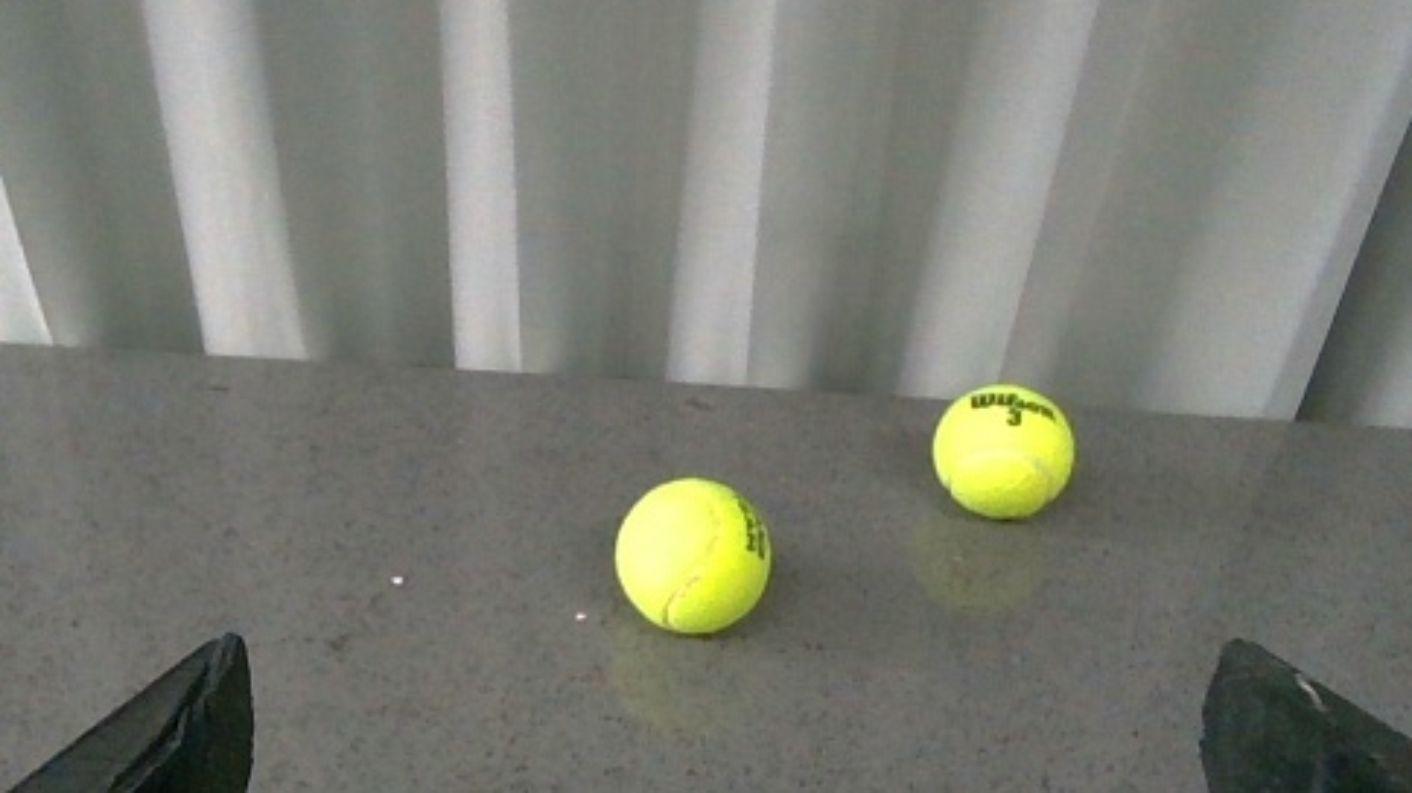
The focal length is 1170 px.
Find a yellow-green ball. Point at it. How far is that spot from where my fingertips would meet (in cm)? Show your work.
Where the fingertips would meet: pixel (713, 687), depth ≈ 10.2 cm
Yellow-green ball: pixel (1005, 438), depth ≈ 57.5 cm
Ahead = object depth - fingertip depth = 57.5 - 10.2 = 47.3 cm
Right of the fingertips ≈ 18.6 cm
Down from the fingertips ≈ -2.3 cm
Total distance = √(ahead² + right² + down²) = √(47.3² + 18.6² + (-2.3)²) = 50.9 cm
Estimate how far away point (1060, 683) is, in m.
0.502
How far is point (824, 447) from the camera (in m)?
0.662
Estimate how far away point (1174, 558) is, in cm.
59.0
